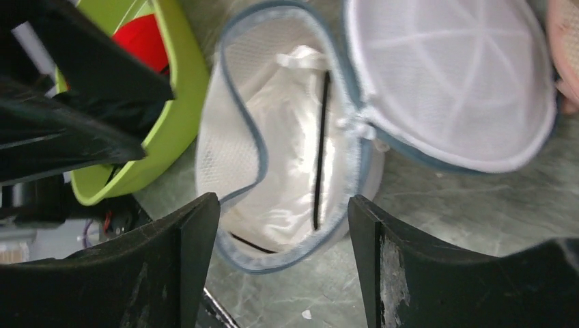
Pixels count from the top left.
the red garment near (147, 41) left/right of gripper:
left
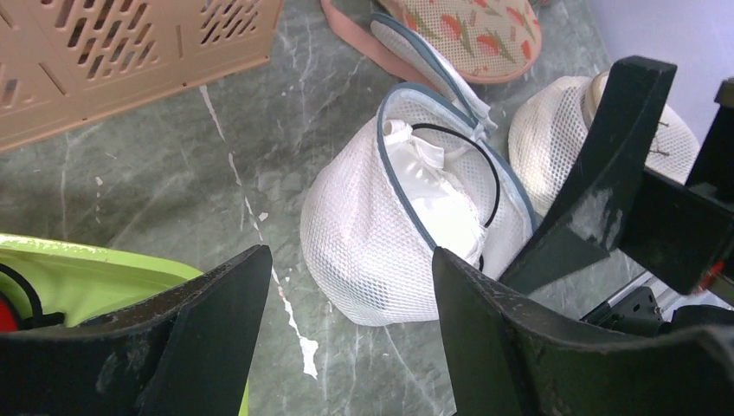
the white bra near (436, 195) left/right of gripper:
right
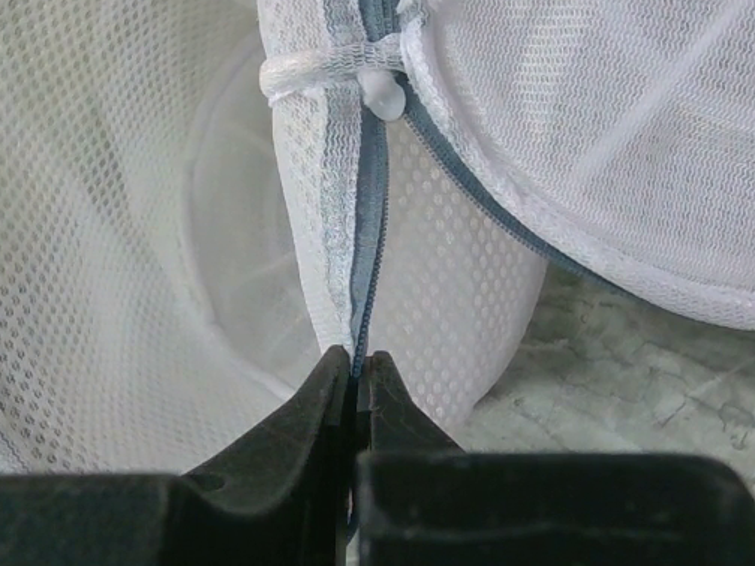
the lid near (713, 107) left/right of gripper:
right
